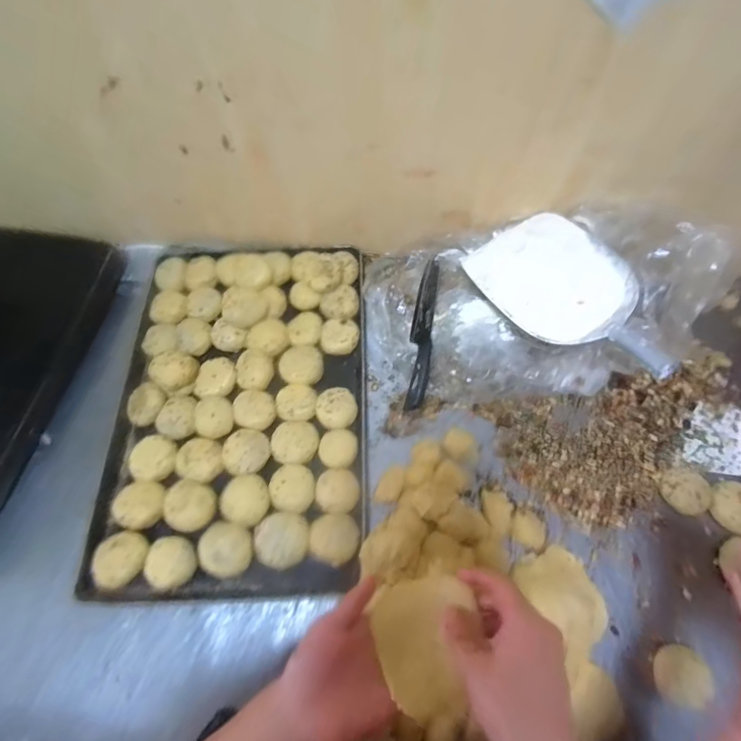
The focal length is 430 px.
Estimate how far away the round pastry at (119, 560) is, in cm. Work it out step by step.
Edges: (120, 531), (120, 588)
Actual size ≈ 7.9 cm
Size in the image = 588 − 531 = 57 px
Depth = focal length × actual size ÷ size in the image = 430 × 7.9 ÷ 57 = 59.6 cm
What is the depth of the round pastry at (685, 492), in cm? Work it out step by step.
Edges: (659, 491), (712, 491)
Actual size ≈ 7.6 cm
Size in the image = 712 − 659 = 53 px
Depth = focal length × actual size ÷ size in the image = 430 × 7.6 ÷ 53 = 61.7 cm
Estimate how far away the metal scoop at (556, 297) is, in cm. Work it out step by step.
Edges: (495, 233), (674, 371)
Actual size ≈ 31.6 cm
Size in the image = √((674 − 495)² + (371 − 233)²) = 226 px
Depth = focal length × actual size ÷ size in the image = 430 × 31.6 ÷ 226 = 60.1 cm
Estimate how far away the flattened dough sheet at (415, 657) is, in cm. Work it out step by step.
Edges: (422, 577), (421, 724)
Actual size ≈ 12.4 cm
Size in the image = √((422 − 421)² + (724 − 577)²) = 147 px
Depth = focal length × actual size ÷ size in the image = 430 × 12.4 ÷ 147 = 36.3 cm
